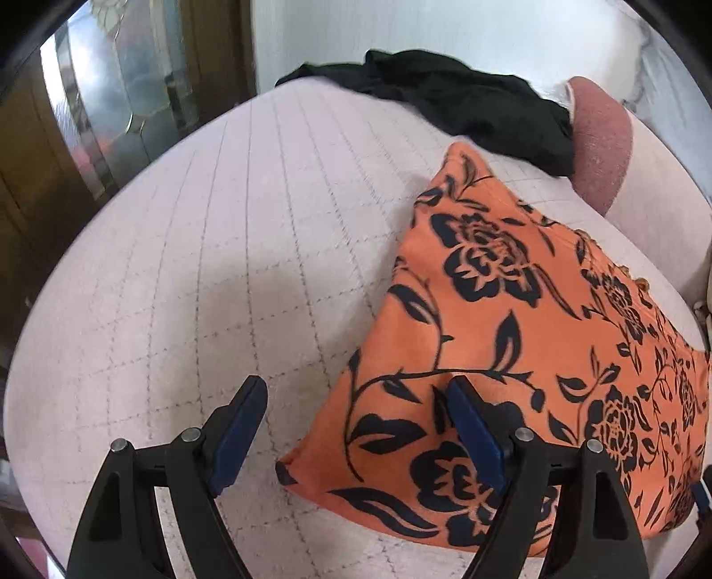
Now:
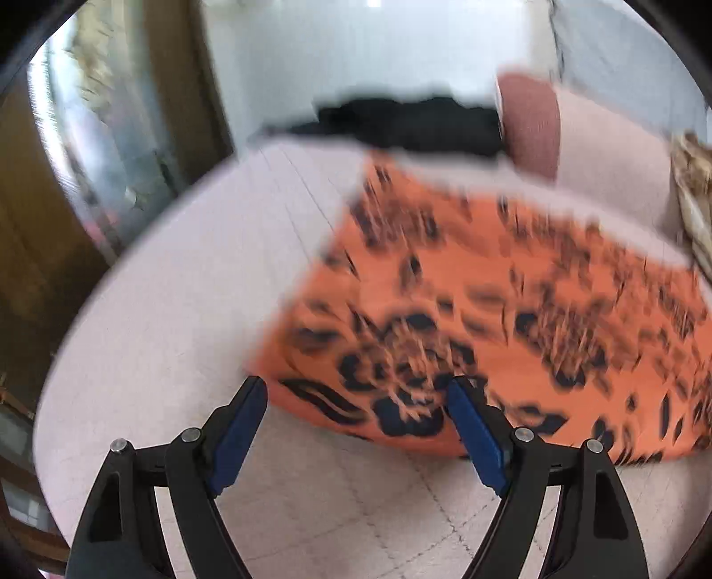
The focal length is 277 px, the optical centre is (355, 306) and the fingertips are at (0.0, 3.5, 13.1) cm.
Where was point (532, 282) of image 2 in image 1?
[605, 357]
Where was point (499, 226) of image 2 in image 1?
[577, 266]
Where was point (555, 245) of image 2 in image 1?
[620, 303]
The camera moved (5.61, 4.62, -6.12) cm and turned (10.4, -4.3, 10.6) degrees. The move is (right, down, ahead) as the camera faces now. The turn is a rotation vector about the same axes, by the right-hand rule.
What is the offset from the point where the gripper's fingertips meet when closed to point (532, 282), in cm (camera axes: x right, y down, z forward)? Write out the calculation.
In image 1: (605, 357)
Lens distortion: too large to triangulate
Depth by eye ≈ 16.8 cm
Right of the camera ≈ 12.6 cm
Down from the camera ≈ -1.7 cm
From the fingertips = (right, down, depth) − fingertips = (12.6, -1.7, 16.8) − (0.0, 3.5, 13.1) = (12.6, -5.2, 3.7) cm
Between the fingers? no
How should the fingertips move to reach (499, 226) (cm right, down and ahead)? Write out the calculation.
In image 1: (577, 266)
Lens distortion: too large to triangulate
Depth by eye ≈ 21.5 cm
Right of the camera ≈ 12.8 cm
Down from the camera ≈ -7.1 cm
From the fingertips = (right, down, depth) − fingertips = (12.8, -7.1, 21.5) − (0.0, 3.5, 13.1) = (12.8, -10.6, 8.4) cm
Between the fingers? no
